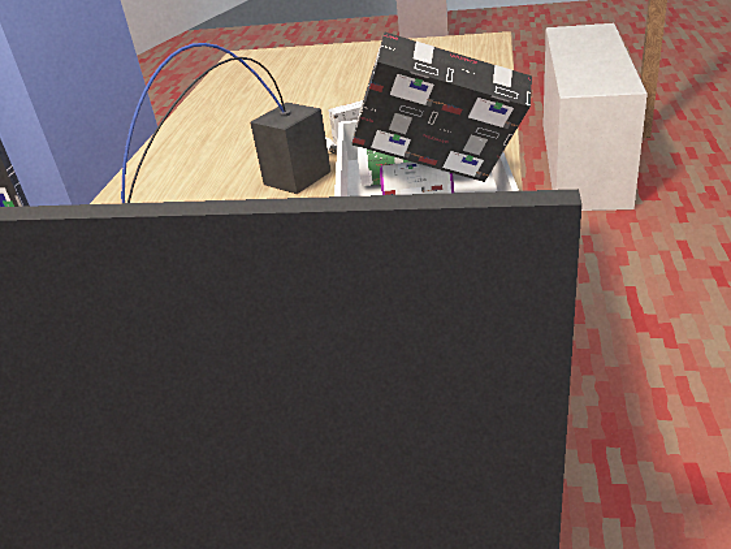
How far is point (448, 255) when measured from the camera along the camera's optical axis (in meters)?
0.48

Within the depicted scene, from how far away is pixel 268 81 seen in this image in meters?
1.73

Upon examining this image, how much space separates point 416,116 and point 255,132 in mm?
333

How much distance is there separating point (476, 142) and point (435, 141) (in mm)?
59

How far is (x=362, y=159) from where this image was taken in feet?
3.87

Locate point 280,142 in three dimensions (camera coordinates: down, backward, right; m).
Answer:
(-0.217, -1.187, -0.140)

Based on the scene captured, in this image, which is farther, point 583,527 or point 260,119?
point 583,527

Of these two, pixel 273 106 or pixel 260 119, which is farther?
pixel 273 106

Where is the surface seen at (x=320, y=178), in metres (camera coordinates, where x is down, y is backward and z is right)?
(-0.168, -1.271, -0.079)

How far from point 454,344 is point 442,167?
601mm

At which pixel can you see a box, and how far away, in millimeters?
[440,108], 980 millimeters

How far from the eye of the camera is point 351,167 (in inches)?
50.79

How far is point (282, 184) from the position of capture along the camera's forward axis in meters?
1.24

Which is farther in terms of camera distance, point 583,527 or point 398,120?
point 583,527

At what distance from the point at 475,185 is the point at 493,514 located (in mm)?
666

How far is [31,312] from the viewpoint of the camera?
56.0cm

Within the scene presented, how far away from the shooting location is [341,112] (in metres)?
1.34

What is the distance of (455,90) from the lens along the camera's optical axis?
948mm
